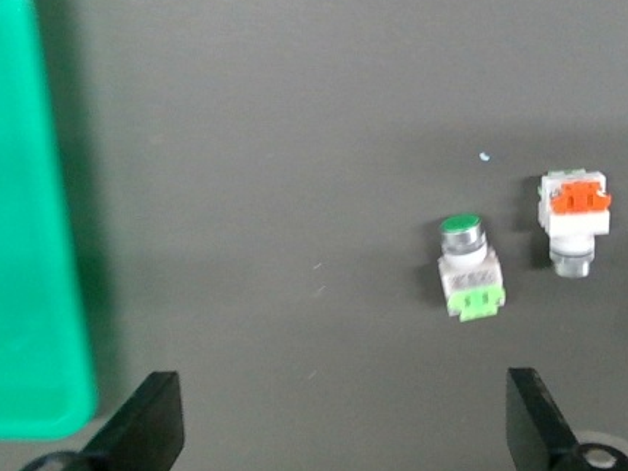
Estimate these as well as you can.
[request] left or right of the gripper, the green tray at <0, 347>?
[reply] left
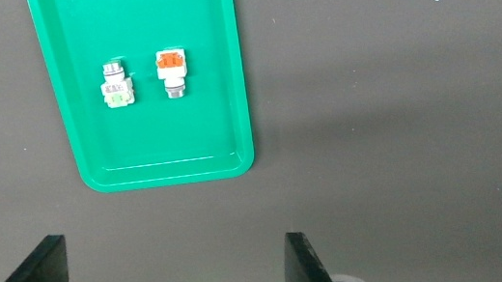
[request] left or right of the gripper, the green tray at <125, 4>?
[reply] left
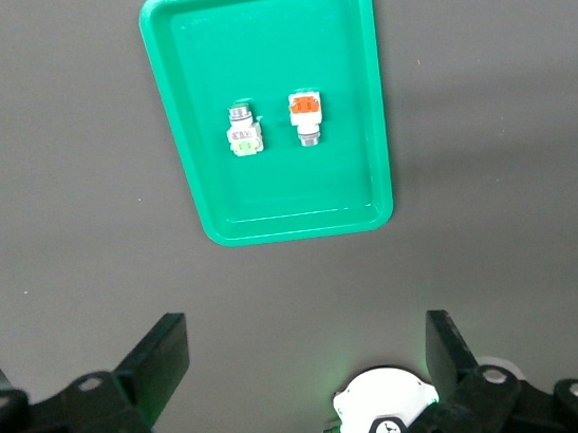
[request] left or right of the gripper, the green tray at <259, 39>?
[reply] left
